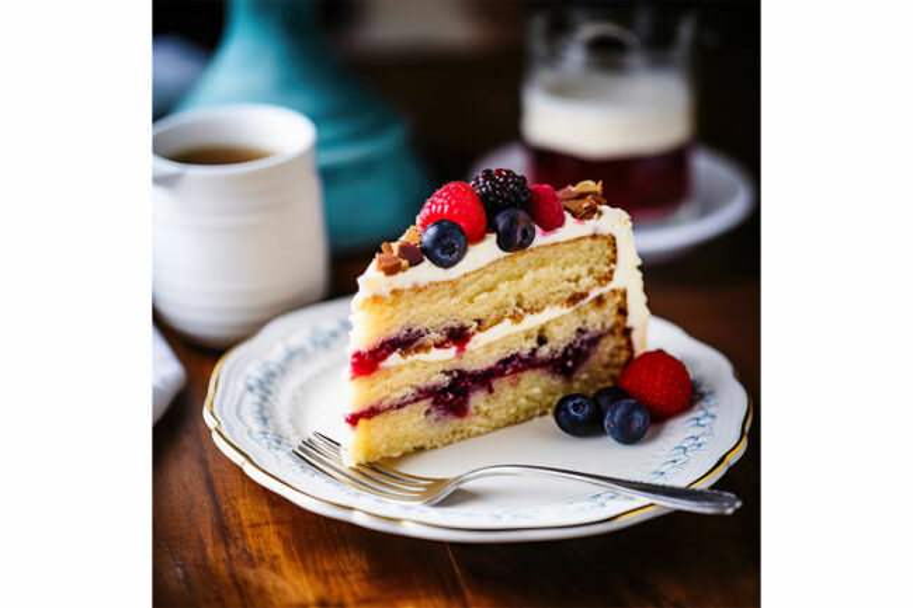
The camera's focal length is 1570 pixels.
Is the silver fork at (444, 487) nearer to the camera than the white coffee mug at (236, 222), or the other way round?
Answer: The silver fork.
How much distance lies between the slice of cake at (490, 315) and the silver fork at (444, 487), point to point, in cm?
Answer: 8.2 cm.
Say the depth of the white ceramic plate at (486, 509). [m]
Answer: 0.554 m.
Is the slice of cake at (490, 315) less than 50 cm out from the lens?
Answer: No.
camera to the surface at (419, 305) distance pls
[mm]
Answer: 593 mm.
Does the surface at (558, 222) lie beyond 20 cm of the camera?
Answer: Yes.
